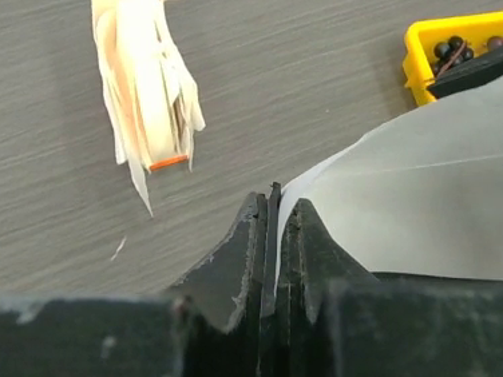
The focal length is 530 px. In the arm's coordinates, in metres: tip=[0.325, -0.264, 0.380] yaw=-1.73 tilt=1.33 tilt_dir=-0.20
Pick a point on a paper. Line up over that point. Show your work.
Paper: pixel (149, 84)
Where the gripper would land: (221, 339)
Gap right in the picture ≈ -0.075 m
Gap up in the picture ≈ 0.198 m
Picture right, in the arm's axes = (cos(yaw), sin(yaw)) = (cos(-1.73), sin(-1.73)) = (-0.159, -0.987)
Picture up, in the arm's axes = (-sin(yaw), cos(yaw)) = (0.987, -0.159)
Move = gap right × picture right + gap up × picture up = -0.075 × (-0.159, -0.987) + 0.198 × (0.987, -0.159) = (0.207, 0.043) m
Target = tip + move = (0.325, -0.264) + (0.207, 0.043) = (0.532, -0.221) m
Distance to move = √(0.207² + 0.043²) = 0.211 m
Lined up before moving (within 0.02 m)? 0.211 ≥ 0.02, so no
